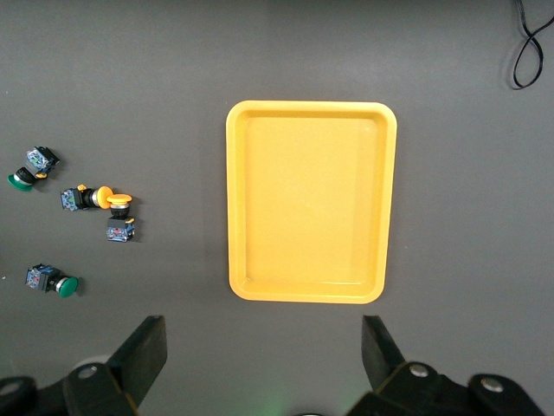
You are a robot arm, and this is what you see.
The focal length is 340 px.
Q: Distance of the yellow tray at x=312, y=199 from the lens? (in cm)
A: 57.1 centimetres
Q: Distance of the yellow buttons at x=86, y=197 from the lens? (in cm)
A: 57.0 centimetres
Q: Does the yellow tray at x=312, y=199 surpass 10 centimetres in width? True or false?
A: True
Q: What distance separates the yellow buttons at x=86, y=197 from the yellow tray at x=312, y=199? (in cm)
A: 38.5 centimetres
